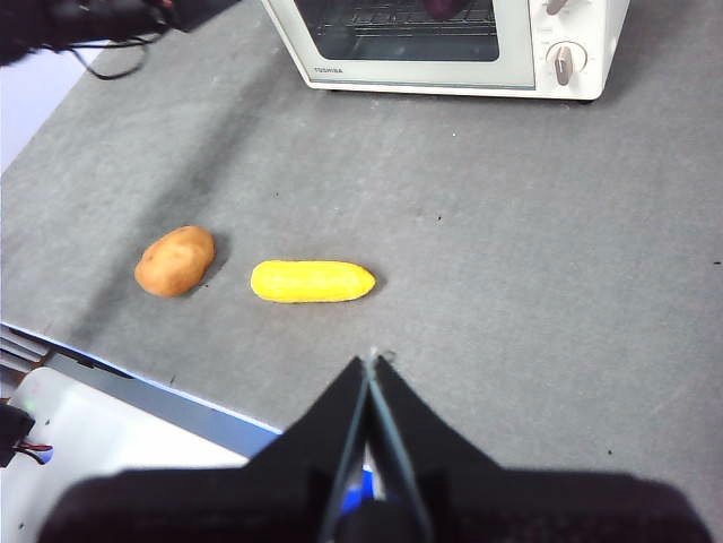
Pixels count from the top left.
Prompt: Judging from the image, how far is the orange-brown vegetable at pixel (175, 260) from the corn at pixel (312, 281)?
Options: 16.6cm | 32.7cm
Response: 16.6cm

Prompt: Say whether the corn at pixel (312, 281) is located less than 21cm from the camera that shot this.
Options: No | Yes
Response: No

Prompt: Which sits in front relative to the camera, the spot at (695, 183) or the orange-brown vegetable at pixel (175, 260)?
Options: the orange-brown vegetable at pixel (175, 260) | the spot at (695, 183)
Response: the spot at (695, 183)

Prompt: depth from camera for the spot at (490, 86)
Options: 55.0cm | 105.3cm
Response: 55.0cm

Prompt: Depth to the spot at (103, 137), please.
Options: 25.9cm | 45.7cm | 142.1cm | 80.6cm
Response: 80.6cm

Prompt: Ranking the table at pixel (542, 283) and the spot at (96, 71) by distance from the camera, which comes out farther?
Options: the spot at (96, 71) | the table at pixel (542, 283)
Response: the spot at (96, 71)

